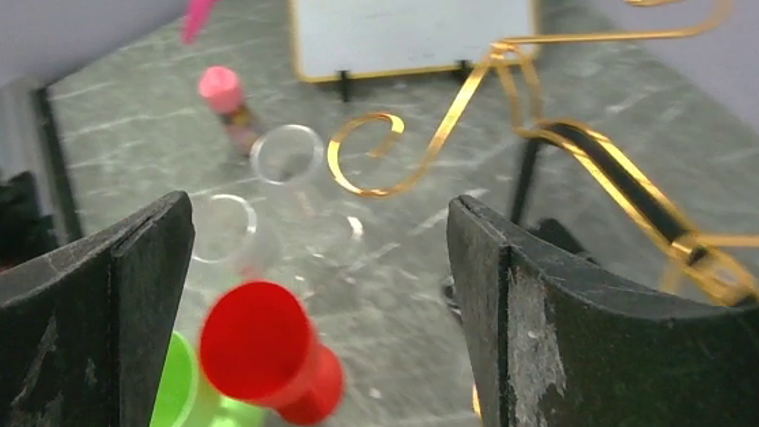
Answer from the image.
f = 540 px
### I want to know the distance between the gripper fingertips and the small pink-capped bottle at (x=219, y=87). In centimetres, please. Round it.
44 cm

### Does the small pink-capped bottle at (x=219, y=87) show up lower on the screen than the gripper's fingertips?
no

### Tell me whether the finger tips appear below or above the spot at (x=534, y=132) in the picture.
below

